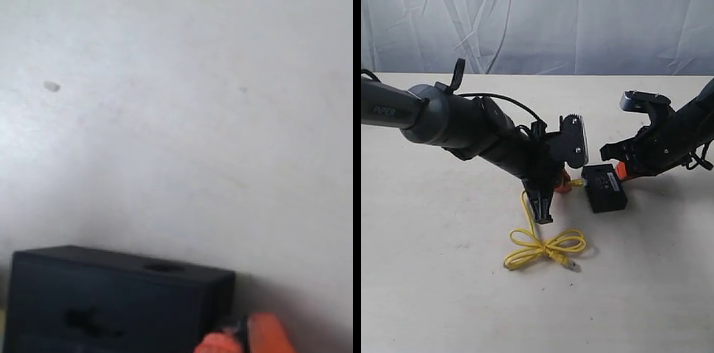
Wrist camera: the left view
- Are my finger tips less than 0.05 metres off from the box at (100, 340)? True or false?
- True.
